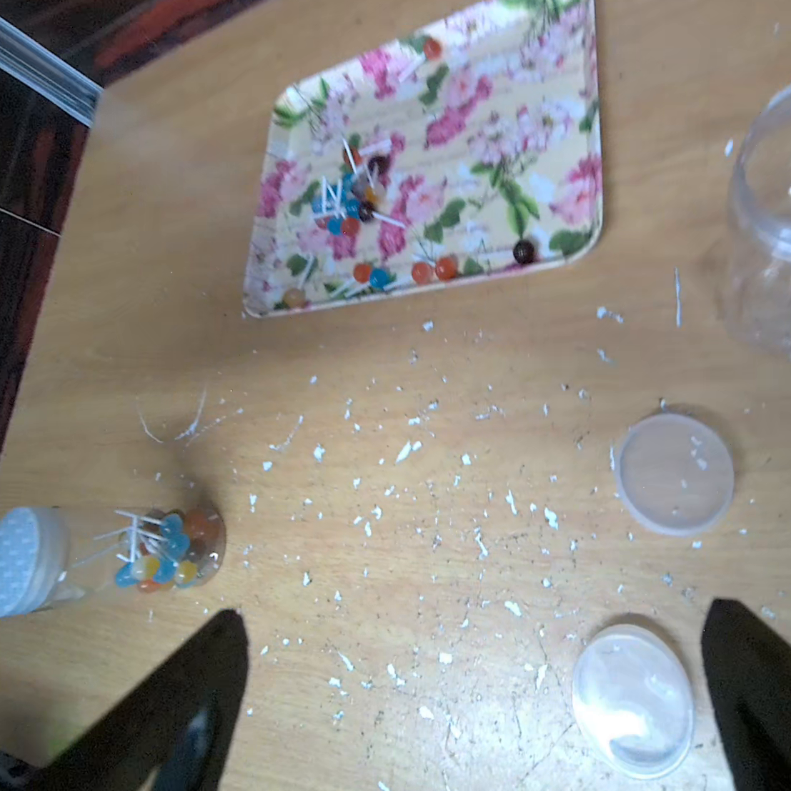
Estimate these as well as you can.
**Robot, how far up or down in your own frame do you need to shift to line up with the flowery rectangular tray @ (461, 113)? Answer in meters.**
0.080 m up

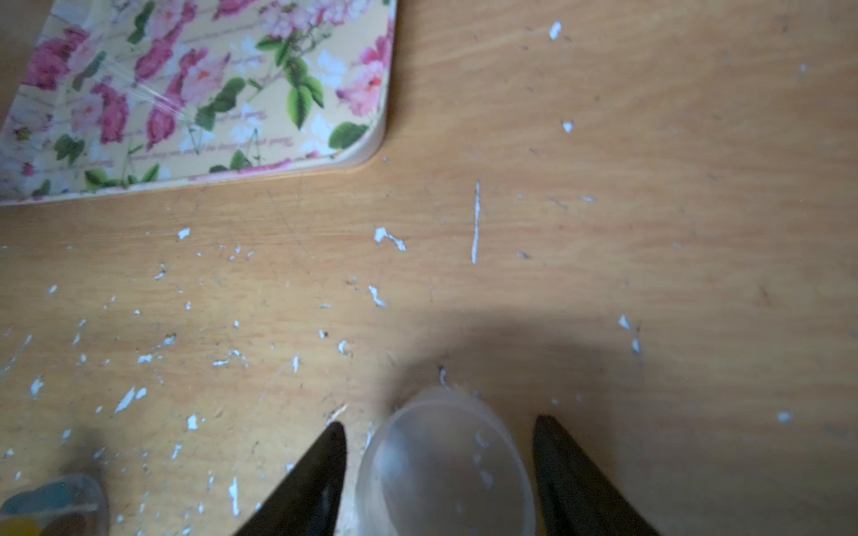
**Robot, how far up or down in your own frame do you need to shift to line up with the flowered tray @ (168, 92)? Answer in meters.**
0.095 m up

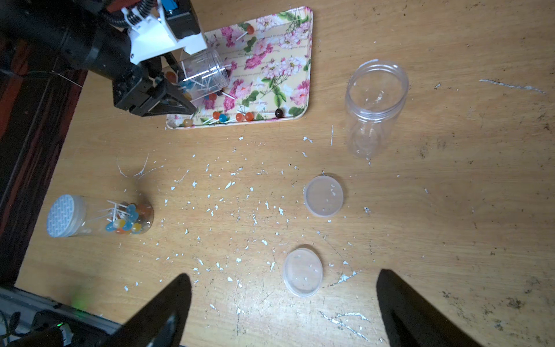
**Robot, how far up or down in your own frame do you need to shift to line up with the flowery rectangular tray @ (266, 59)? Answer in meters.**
0.101 m up

